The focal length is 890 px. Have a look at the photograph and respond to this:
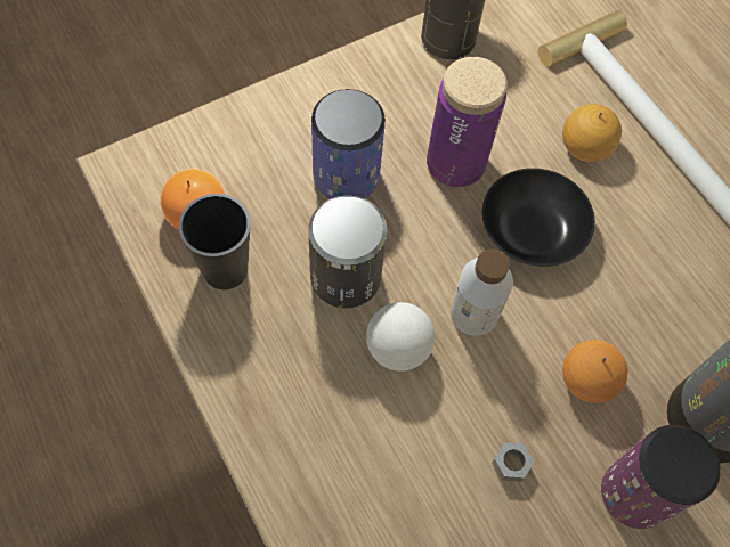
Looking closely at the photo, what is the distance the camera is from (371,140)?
0.879 m

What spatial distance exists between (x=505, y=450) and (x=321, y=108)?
379 millimetres

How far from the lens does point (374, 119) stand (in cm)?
88.7

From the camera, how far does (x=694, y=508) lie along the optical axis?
843mm

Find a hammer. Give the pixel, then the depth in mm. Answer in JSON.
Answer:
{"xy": [654, 120], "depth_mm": 1005}

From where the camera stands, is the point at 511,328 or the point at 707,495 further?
the point at 511,328

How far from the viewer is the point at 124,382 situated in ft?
5.229

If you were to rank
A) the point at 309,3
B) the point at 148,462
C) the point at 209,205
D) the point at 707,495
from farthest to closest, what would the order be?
the point at 309,3 > the point at 148,462 > the point at 209,205 > the point at 707,495

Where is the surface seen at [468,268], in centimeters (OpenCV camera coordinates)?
(9.7, -0.5, 84.2)

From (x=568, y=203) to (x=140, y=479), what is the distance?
925 mm

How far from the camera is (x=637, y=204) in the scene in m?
0.984

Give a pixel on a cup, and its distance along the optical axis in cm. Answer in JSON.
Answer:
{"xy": [217, 234], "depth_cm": 91.0}

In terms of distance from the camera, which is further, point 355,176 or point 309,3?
point 309,3

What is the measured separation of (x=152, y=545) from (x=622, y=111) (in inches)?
39.83

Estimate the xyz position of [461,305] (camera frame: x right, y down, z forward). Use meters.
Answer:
(0.094, 0.032, 0.869)

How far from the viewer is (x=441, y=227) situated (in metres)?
0.963

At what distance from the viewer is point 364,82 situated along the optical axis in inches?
41.04

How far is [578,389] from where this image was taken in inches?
33.50

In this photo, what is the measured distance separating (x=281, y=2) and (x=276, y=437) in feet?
4.490

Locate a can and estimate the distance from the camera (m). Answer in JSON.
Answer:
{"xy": [347, 143], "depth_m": 0.874}
